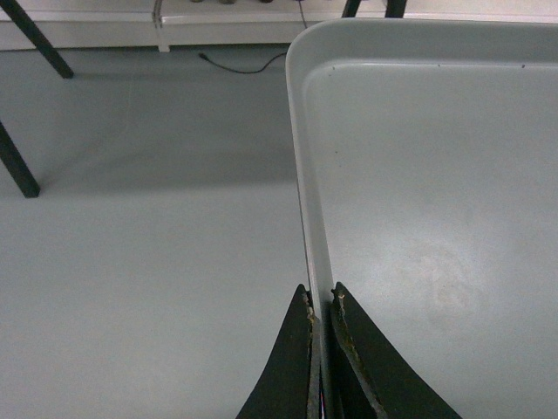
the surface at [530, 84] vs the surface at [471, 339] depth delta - 6.0 cm
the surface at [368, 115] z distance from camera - 14.5 cm
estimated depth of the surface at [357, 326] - 7.7 cm
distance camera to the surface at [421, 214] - 12.3 cm
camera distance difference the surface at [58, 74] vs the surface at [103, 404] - 52.7 cm
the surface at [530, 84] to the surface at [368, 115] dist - 8.4 cm
